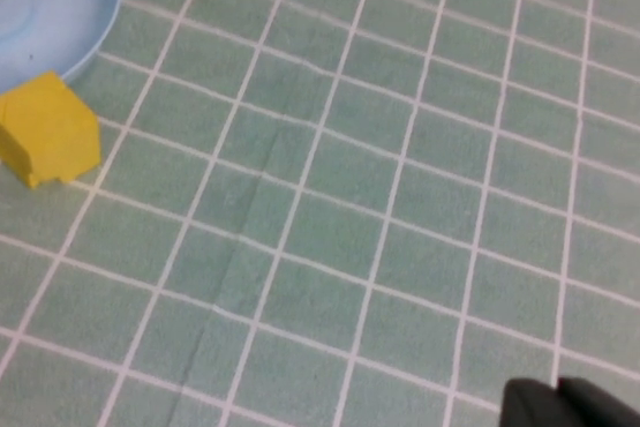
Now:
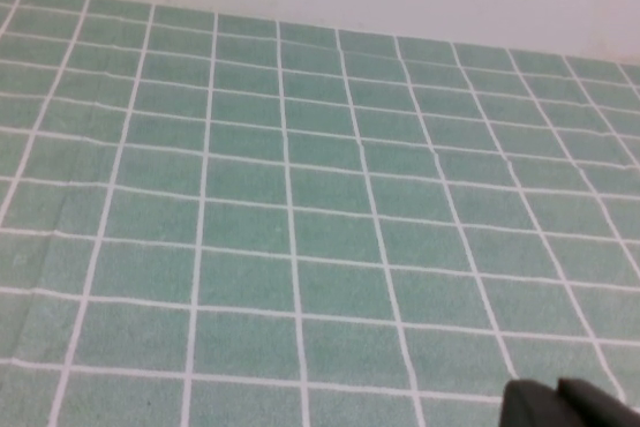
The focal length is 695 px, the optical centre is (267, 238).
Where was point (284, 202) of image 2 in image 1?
[481, 179]
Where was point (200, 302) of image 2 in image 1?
[376, 281]
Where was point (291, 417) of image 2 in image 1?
[432, 421]
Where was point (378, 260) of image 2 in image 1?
[558, 270]
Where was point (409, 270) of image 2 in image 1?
[585, 289]
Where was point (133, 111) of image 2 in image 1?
[356, 31]
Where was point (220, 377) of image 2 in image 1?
[380, 366]
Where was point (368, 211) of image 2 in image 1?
[564, 208]
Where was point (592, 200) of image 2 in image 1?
out of view
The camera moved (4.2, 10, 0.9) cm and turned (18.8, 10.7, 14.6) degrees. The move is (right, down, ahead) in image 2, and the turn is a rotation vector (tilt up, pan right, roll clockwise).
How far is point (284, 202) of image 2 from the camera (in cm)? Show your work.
Match in image 1: (481, 179)
Lens distortion: small
Corrected for the turn = (481, 179) rotated by (-18.8, -10.7, -14.6) degrees = (355, 371)
Shift in y = 371 - 202 = 169 px
Pixels from centre = 371 - 238 = 133 px
Depth = (focal length × move down - pixels from centre × move ahead) / shift = (695 × 10 - 133 × 0.9) / 169 = (6950 - 119.7) / 169 = 6830.3 / 169 = 40.4 cm
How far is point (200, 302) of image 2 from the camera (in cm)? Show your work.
Match in image 1: (376, 281)
Lens distortion: small
Corrected for the turn = (376, 281) rotated by (-18.8, -10.7, -14.6) degrees = (287, 505)
Shift in y = 505 - 302 = 203 px
Pixels from centre = 505 - 238 = 267 px
Depth = (focal length × move down - pixels from centre × move ahead) / shift = (695 × 10 - 267 × 0.9) / 203 = (6950 - 240.3) / 203 = 6709.7 / 203 = 33.1 cm
